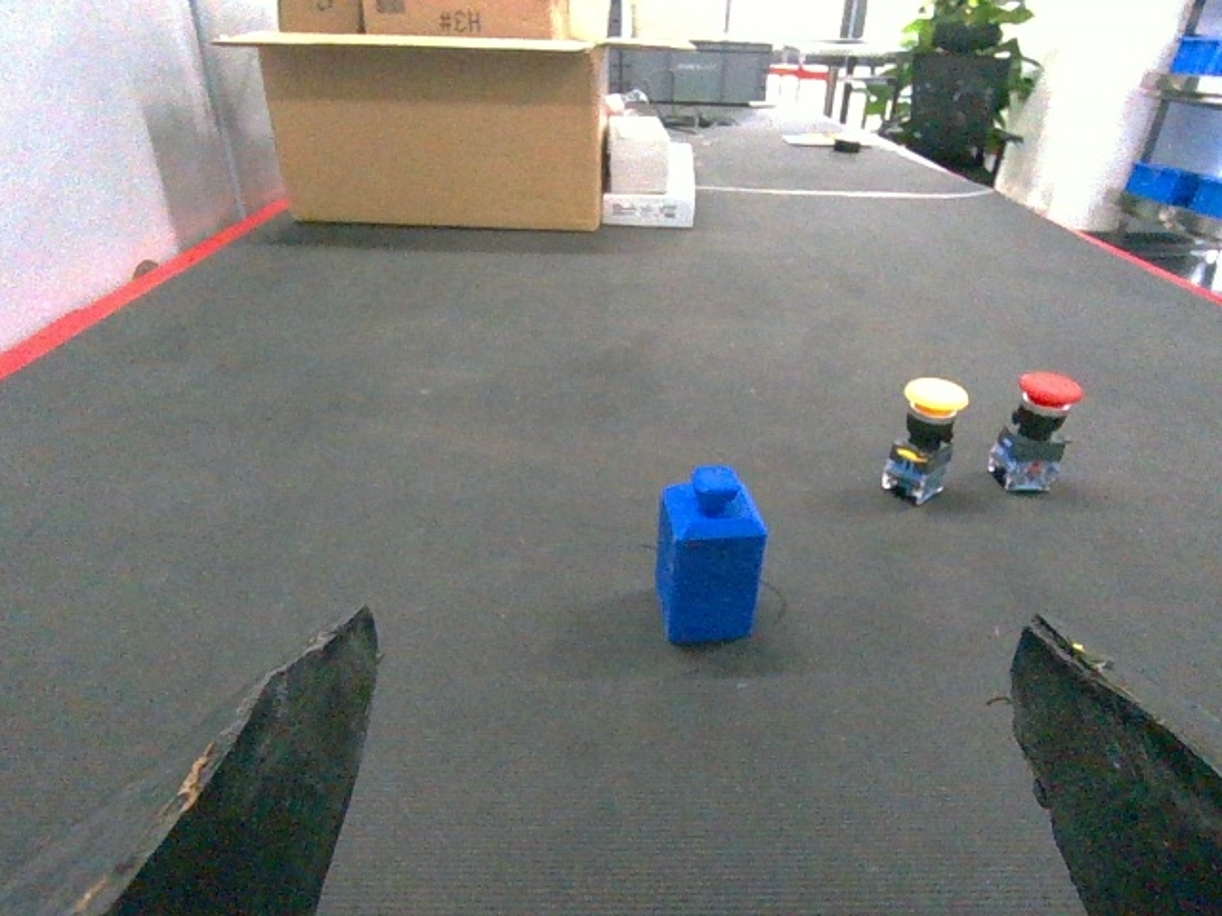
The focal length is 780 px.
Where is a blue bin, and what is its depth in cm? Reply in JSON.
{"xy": [711, 525], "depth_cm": 38.0}
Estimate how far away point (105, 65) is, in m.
0.873
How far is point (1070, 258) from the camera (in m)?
1.113
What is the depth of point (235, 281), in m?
0.911
